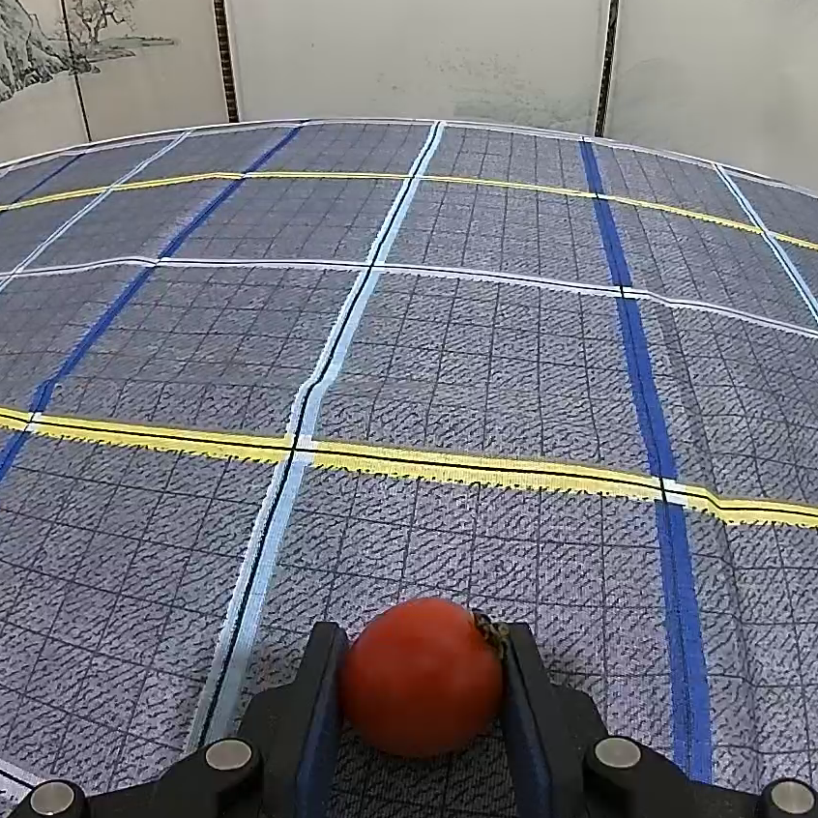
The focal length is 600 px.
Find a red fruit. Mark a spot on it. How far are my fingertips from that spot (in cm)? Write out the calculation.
Where the fingertips would meet: at (421, 653), depth ≈ 12.9 cm
Red fruit: at (420, 681), depth ≈ 9.7 cm
Forward = object depth - fingertip depth = 9.7 - 12.9 = -3.2 cm
Right of the fingertips ≈ -0.1 cm
Down from the fingertips ≈ -0.4 cm
Distance = √(forward² + right² + down²) = √((-3.2)² + (-0.1)² + (-0.4)²) = 3.2 cm
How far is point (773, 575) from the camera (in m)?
0.137
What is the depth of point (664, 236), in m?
0.261
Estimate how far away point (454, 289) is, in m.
0.221
